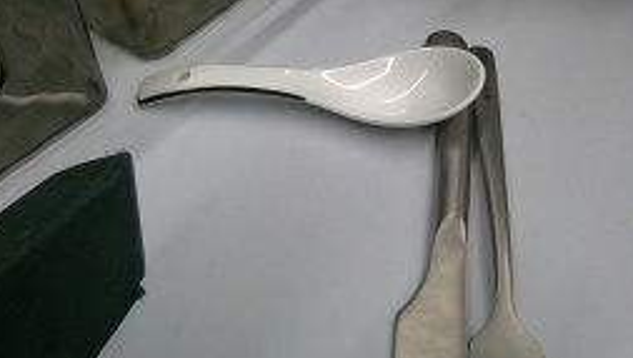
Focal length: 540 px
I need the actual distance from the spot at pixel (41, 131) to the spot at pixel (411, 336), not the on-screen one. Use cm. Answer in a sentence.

The distance is about 14.7cm.

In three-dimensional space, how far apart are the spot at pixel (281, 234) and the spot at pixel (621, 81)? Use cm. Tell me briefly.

Just about 16.7cm.

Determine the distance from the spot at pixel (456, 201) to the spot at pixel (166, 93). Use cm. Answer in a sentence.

They're about 11.7cm apart.

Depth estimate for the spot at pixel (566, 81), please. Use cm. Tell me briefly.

Approximately 23.0cm.

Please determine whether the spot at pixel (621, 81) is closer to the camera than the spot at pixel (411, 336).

No

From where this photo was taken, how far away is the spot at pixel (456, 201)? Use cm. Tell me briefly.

18.6cm.

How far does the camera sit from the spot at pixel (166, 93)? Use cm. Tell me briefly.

Maybe 21.3cm.

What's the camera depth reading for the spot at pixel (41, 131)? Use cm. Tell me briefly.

Around 20.0cm.

